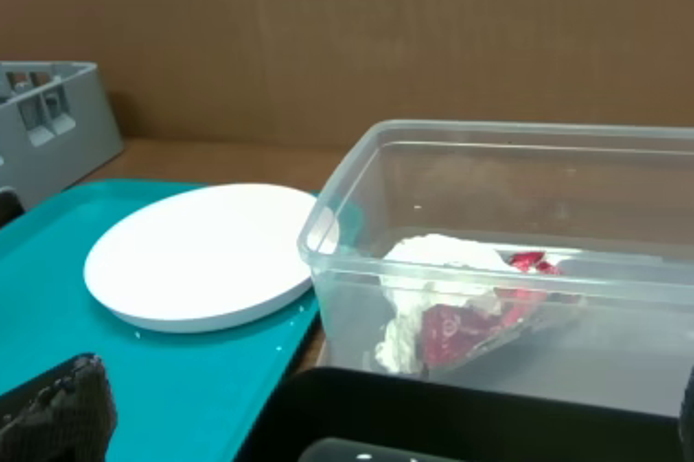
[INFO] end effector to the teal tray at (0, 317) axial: 26.1 cm
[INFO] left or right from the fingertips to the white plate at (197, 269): left
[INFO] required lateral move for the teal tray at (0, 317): left
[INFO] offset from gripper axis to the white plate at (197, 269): 14.9 cm left, then 18.4 cm down
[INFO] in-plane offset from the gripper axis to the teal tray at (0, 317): 27.8 cm left, then 19.7 cm down
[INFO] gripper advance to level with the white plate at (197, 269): 30.3 cm
